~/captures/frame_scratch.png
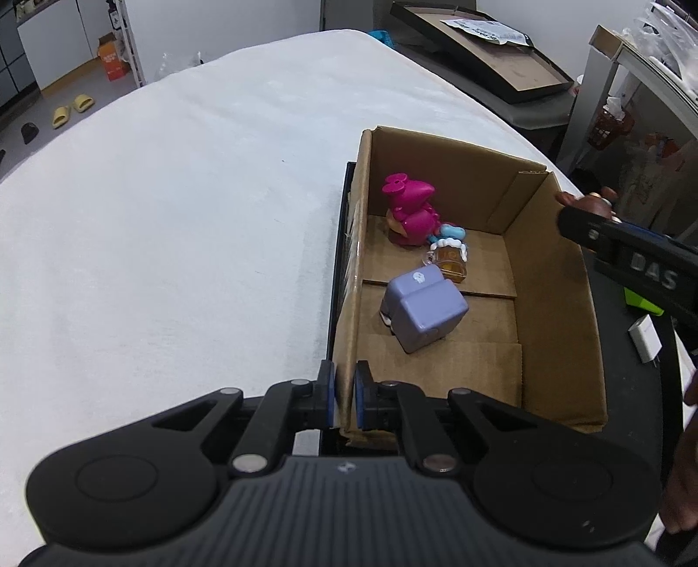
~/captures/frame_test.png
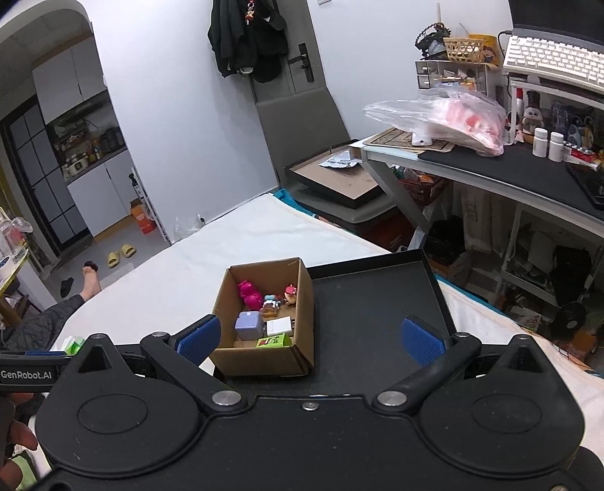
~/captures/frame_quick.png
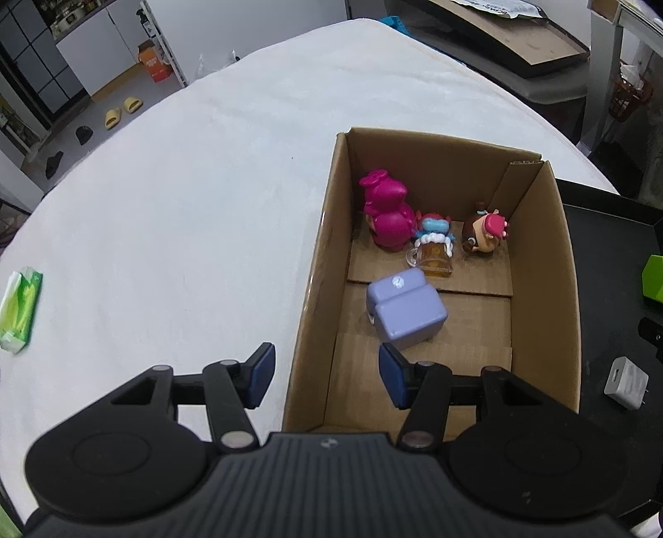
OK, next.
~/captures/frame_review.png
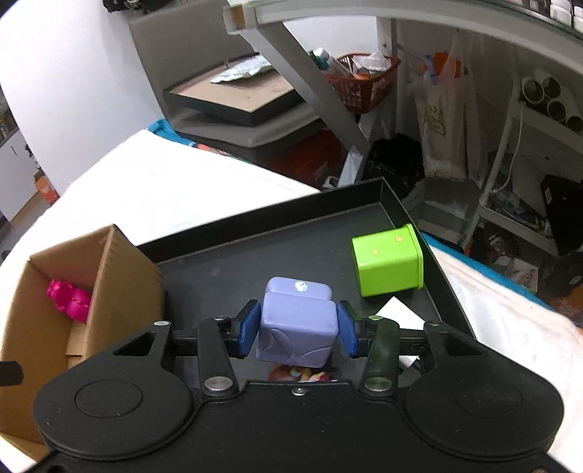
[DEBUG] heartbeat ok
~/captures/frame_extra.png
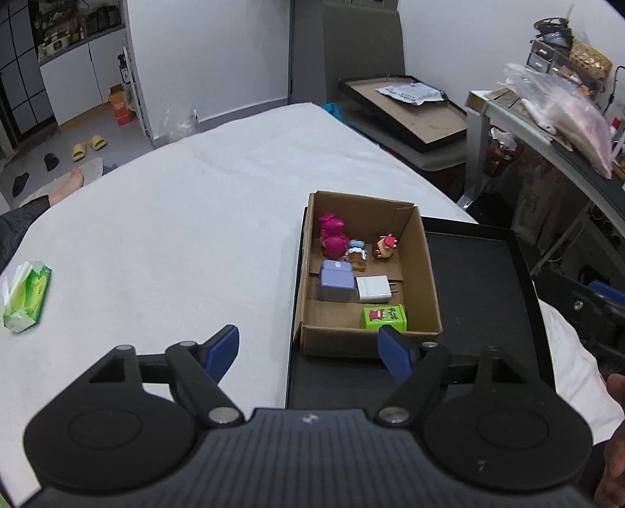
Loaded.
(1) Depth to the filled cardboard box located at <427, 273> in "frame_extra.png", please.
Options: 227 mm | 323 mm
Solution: 323 mm
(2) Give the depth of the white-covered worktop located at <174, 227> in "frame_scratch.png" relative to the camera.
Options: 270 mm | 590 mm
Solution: 270 mm
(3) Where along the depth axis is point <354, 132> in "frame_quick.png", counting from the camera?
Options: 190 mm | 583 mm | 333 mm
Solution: 190 mm
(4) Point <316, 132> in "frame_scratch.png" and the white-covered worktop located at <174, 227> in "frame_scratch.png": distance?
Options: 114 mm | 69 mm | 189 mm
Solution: 189 mm
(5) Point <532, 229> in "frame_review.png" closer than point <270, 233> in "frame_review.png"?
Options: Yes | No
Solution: No
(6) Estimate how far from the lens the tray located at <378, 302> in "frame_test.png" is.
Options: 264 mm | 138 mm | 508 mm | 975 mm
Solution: 508 mm
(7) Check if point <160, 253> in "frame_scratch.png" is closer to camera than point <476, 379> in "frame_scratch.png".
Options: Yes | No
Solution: No
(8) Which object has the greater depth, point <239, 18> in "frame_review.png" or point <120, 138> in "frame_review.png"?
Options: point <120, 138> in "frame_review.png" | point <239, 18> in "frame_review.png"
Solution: point <120, 138> in "frame_review.png"
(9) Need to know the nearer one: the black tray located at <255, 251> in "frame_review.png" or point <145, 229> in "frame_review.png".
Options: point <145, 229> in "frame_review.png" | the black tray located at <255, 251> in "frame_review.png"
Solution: the black tray located at <255, 251> in "frame_review.png"
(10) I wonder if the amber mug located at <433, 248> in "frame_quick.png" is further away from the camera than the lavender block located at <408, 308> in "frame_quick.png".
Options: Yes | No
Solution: Yes
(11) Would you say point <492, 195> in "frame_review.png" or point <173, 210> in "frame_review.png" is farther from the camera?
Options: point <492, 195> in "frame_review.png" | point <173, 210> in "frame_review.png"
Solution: point <492, 195> in "frame_review.png"
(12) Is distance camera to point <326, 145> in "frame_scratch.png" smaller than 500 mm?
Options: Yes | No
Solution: Yes
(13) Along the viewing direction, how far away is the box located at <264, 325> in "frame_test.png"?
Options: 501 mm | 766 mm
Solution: 501 mm
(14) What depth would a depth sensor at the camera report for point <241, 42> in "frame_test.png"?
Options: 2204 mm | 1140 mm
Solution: 1140 mm
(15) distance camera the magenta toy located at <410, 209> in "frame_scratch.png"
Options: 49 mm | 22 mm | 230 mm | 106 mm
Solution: 230 mm
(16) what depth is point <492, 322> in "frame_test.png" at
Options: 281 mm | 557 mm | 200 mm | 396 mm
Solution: 396 mm
